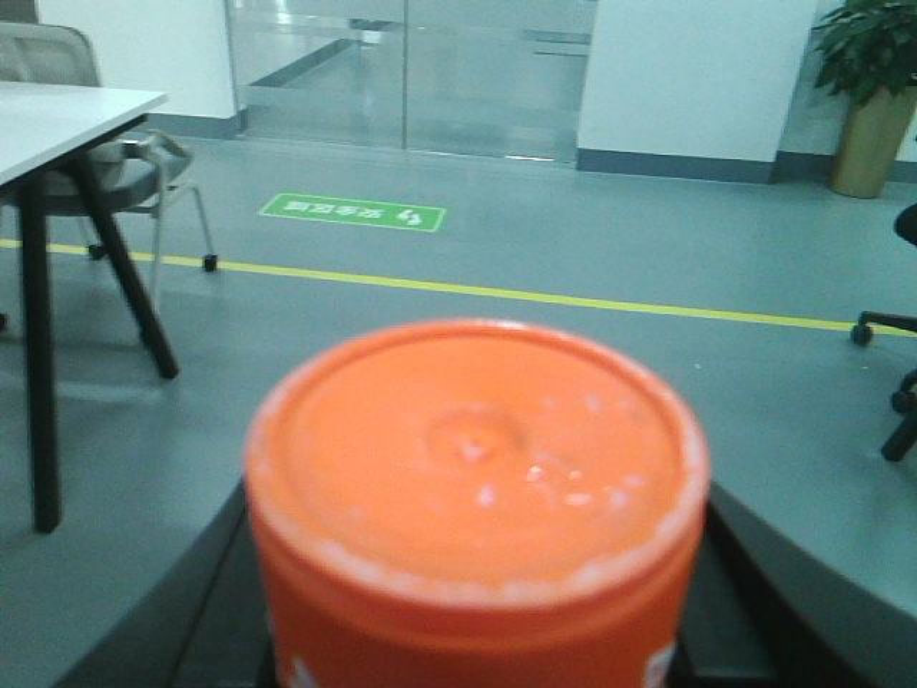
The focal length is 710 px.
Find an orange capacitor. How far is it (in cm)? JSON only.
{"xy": [474, 472], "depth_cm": 7.8}
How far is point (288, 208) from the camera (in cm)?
308.7
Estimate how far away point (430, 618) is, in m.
0.065
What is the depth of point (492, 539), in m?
0.071
